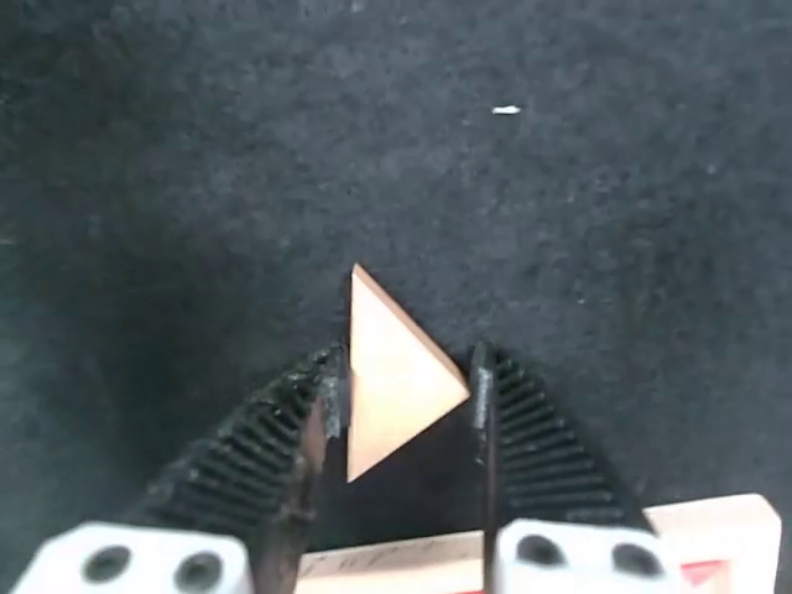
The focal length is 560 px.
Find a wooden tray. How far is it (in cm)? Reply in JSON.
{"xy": [710, 521], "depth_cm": 14.3}
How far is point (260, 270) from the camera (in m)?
0.125
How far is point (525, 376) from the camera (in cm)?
11.6
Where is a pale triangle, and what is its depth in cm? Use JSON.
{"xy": [392, 373], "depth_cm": 12.7}
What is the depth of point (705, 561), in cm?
14.4
